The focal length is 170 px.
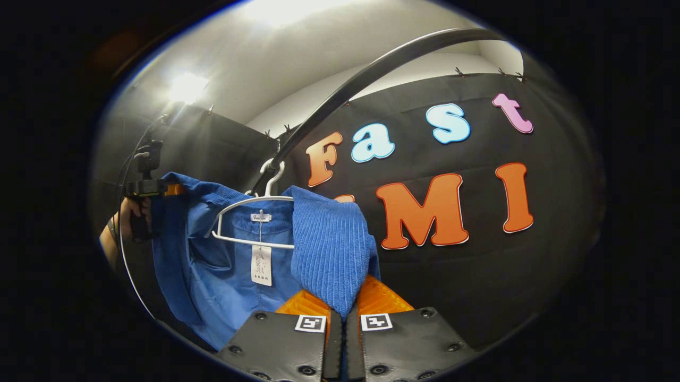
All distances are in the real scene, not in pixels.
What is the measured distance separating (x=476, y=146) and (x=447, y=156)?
162mm

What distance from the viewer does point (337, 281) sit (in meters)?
0.099

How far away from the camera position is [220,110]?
1.936 metres

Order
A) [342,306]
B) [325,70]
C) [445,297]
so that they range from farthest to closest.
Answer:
[325,70], [445,297], [342,306]

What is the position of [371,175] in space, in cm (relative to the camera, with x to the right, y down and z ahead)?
(15.1, -11.5, 85.4)

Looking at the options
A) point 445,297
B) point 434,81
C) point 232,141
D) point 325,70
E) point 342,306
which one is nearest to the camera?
point 342,306

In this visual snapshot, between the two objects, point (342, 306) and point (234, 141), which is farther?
point (234, 141)

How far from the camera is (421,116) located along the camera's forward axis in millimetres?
740

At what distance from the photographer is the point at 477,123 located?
54.8 centimetres

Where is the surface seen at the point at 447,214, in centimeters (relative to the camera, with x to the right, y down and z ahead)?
(43.7, 9.2, 60.6)

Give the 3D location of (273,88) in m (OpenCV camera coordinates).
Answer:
(-1.047, -1.852, 1.976)

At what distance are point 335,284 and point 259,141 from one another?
1.425 metres

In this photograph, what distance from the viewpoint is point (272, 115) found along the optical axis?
7.362 ft

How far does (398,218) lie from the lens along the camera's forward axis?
734 mm

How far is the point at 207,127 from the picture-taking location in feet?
2.857

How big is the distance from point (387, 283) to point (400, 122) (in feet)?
3.096

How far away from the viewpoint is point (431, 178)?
0.669m

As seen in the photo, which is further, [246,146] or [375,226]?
[246,146]

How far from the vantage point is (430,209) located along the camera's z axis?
0.653 meters

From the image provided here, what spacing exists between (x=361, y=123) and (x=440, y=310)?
1240 millimetres

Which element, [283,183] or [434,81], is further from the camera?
[283,183]

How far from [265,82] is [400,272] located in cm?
291.2

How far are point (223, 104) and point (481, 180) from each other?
320.7 cm
